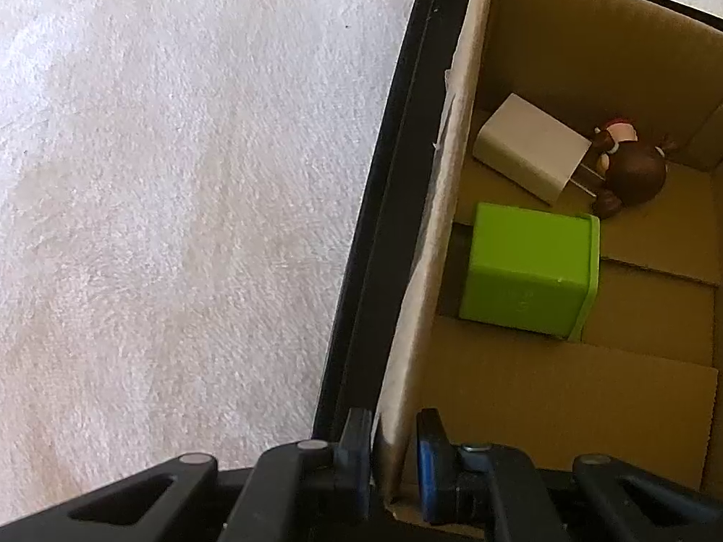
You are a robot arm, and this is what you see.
(1) Which of the two, the pale plush cover at 103,121 or the brown figurine at 630,166, is further from the camera?
Solution: The pale plush cover.
(2) How far is the pale plush cover at 103,121 from the brown figurine at 630,166?
Solution: 0.280 m.
(3) Find the true width of the green cube.
Solution: 0.048 m.
(4) Tell me how far into the scene the green cube sits, measured from the camera.
Solution: 0.190 m.
(5) What is the distance between the camera and the cardboard box at 706,369?
Solution: 0.217 m.
